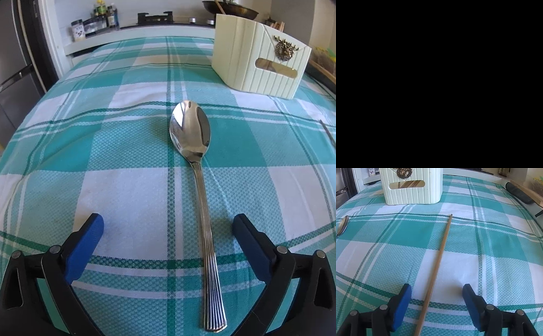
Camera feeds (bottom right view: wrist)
how far is it the cream utensil holder located at x=412, y=185 to point x=478, y=235
191 mm
how far is it point x=485, y=293 to point x=378, y=277
136 mm
how far is it point x=486, y=218 to point x=396, y=214
205 mm
